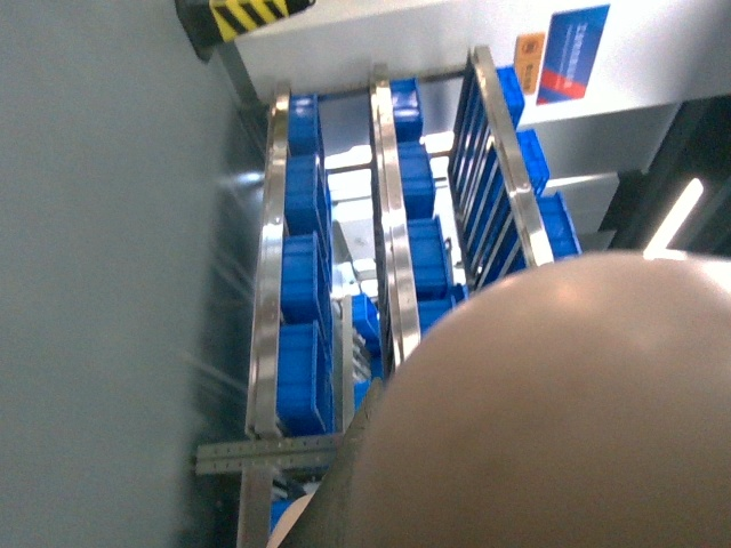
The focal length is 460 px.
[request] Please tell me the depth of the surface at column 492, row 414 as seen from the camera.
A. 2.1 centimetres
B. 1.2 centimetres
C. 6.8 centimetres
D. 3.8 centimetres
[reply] C
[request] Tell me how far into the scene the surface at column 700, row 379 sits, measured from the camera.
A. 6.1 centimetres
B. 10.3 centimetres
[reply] A
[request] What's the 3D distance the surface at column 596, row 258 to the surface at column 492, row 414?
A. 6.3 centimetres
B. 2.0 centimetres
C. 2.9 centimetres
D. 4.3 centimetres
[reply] D
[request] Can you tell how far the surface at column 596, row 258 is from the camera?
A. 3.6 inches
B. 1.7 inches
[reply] A
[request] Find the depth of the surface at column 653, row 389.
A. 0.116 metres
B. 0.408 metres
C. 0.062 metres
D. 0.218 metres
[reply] C
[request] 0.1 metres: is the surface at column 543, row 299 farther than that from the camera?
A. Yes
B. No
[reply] B
